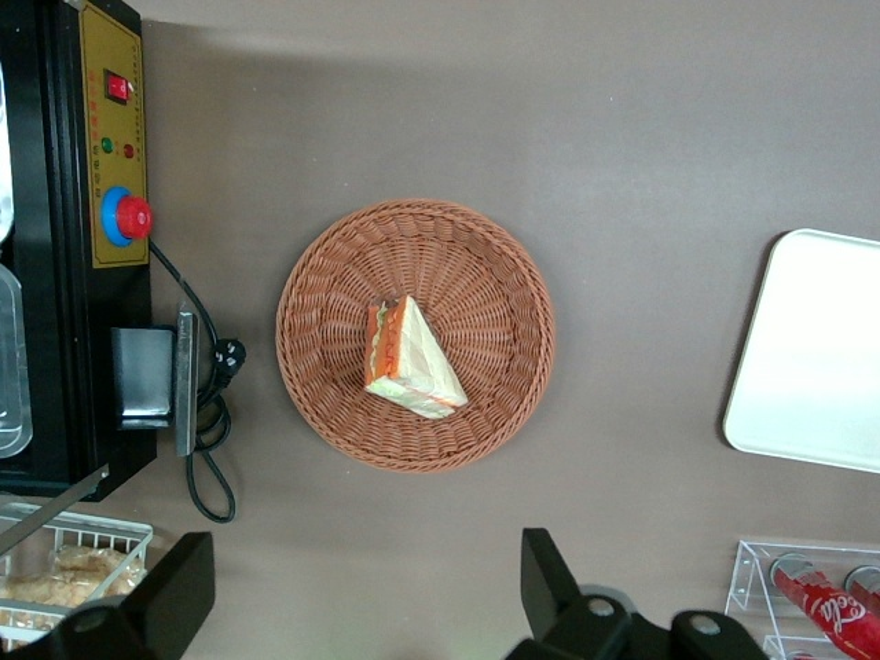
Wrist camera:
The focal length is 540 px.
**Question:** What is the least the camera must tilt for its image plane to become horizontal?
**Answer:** 9 deg

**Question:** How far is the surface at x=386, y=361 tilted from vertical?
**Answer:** 27 deg

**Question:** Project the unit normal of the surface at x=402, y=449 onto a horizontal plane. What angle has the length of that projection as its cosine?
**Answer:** 35 deg

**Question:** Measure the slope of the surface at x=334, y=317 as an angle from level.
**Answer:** 3 deg

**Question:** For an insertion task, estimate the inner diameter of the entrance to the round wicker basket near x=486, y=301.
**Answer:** 28 cm

